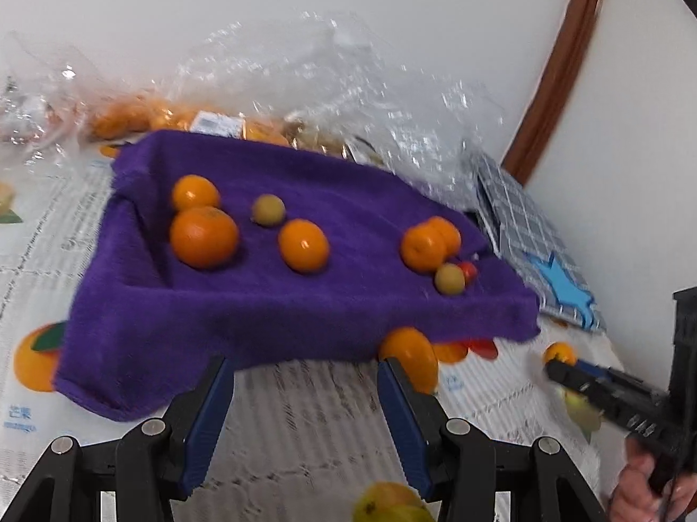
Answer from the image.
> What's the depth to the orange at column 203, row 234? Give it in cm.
17.4 centimeters
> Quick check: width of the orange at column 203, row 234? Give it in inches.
1.6 inches
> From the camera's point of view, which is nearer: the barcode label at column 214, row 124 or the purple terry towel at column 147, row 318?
the purple terry towel
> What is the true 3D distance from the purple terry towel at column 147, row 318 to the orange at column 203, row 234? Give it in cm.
6.8 centimeters
